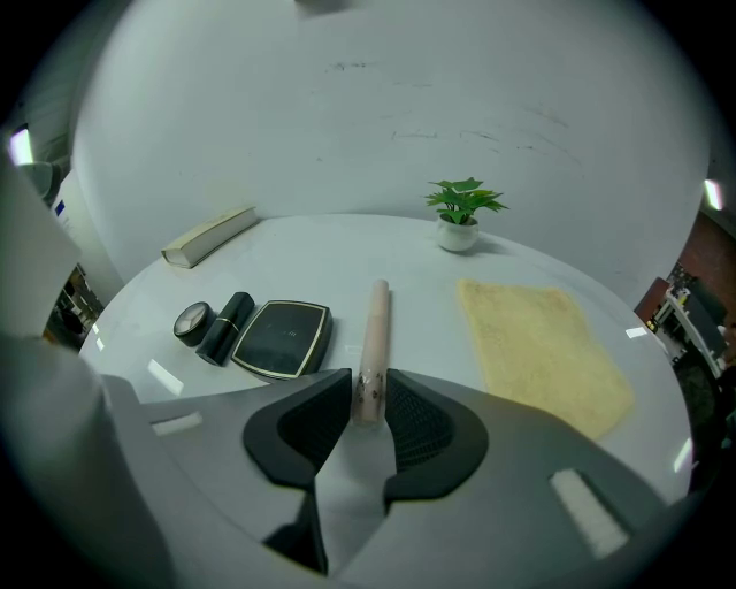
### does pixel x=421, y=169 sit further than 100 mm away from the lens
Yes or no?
Yes

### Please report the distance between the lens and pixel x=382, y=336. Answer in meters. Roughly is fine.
0.13 m

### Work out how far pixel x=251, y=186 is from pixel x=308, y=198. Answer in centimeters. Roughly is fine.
17 cm

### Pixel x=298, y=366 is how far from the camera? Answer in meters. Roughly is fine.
0.10 m

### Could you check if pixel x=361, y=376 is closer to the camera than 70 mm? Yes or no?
No

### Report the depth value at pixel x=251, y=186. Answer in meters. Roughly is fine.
0.36 m

